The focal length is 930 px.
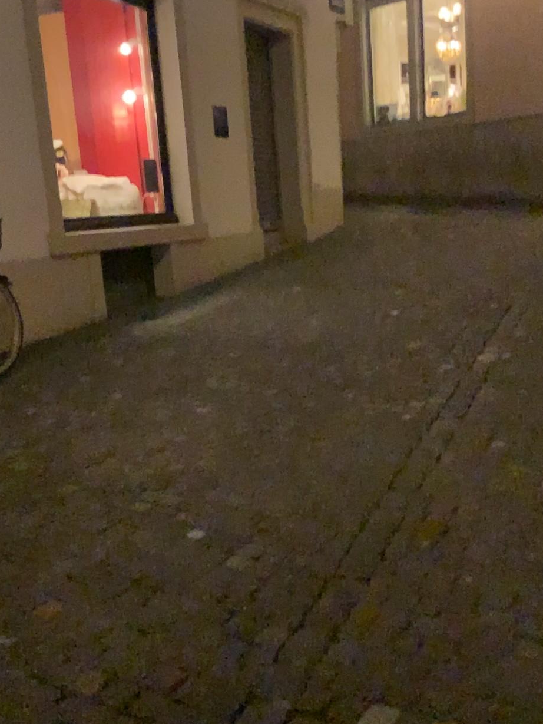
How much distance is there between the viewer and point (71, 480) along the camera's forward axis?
402 centimetres

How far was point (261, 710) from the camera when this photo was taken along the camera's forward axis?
7.80ft

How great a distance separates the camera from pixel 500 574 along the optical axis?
2.91m

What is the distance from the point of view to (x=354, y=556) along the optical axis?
3.20 meters

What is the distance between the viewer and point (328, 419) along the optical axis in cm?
465

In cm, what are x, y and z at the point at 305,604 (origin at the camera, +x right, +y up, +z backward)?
(11, -76, -291)

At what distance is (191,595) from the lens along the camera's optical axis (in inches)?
119

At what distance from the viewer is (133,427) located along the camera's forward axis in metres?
4.66

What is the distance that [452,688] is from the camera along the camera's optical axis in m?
2.34

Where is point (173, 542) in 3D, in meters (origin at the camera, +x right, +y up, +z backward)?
(-0.36, -0.66, -3.40)

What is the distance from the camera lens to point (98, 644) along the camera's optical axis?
2740 millimetres
